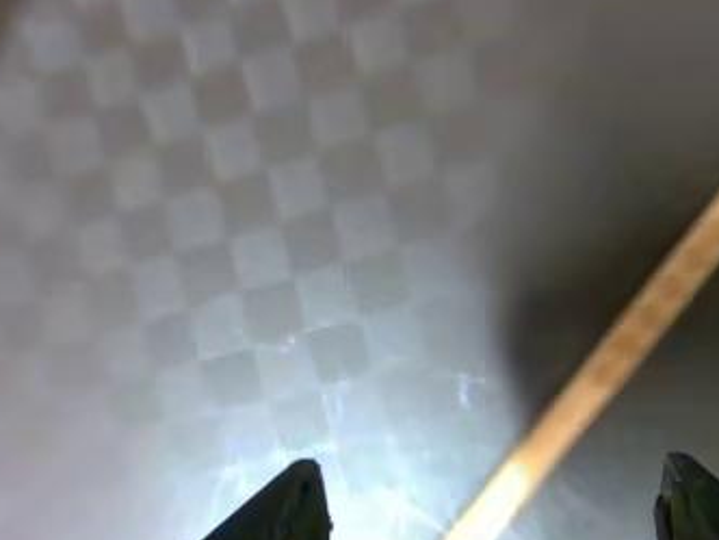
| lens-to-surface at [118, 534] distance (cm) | 17.7 |
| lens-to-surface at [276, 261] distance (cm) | 16.7 |
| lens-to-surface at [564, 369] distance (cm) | 14.6 |
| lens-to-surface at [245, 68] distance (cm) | 17.1 |
